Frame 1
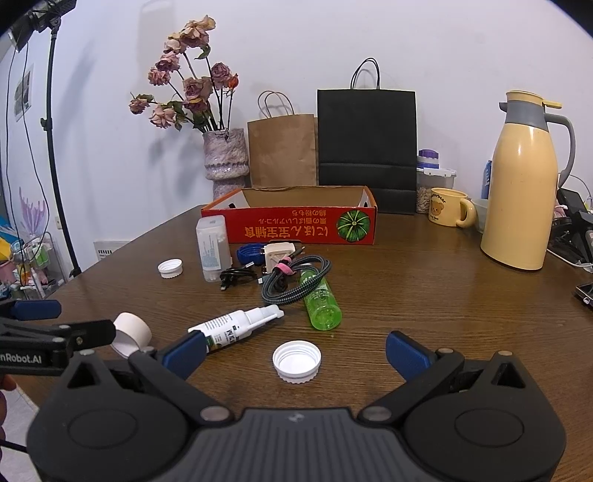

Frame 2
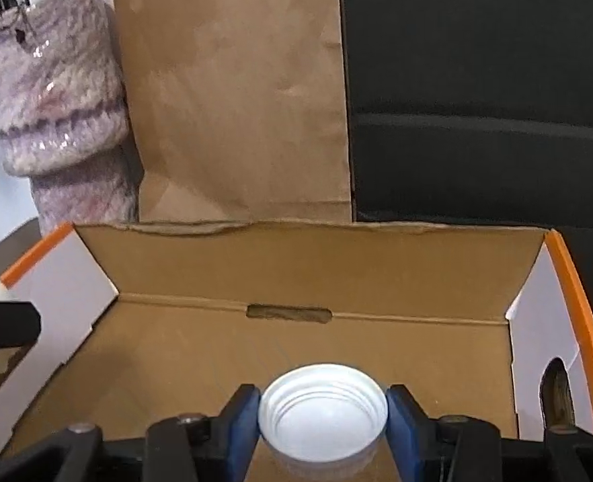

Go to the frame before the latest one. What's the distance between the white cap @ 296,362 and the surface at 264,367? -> About 0.035 m.
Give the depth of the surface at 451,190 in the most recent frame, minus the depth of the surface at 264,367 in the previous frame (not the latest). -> 0.052 m.
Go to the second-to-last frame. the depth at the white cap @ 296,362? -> About 0.222 m.
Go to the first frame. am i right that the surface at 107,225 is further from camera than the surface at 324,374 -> Yes.
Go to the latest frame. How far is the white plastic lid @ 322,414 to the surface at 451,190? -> About 0.205 m.
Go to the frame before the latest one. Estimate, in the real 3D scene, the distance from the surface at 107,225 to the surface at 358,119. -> About 1.184 m.
